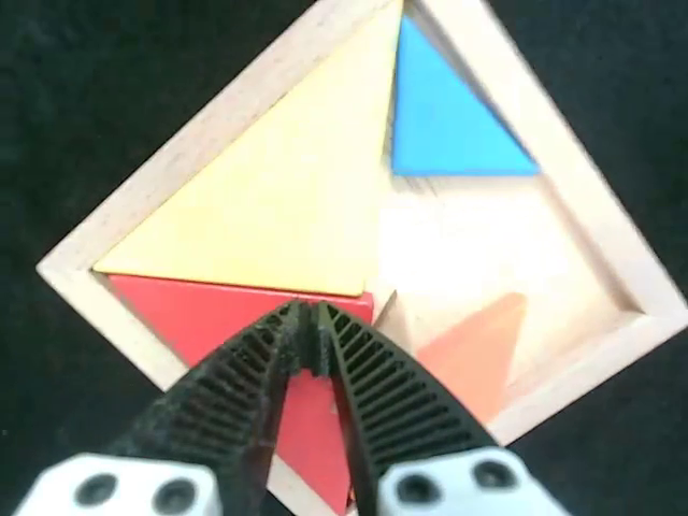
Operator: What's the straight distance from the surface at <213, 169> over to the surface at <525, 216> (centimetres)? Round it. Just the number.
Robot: 8
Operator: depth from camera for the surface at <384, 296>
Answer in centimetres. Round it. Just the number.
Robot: 14
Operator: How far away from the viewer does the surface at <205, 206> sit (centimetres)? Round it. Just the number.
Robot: 13
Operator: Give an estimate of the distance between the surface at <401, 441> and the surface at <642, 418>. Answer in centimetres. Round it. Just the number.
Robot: 10
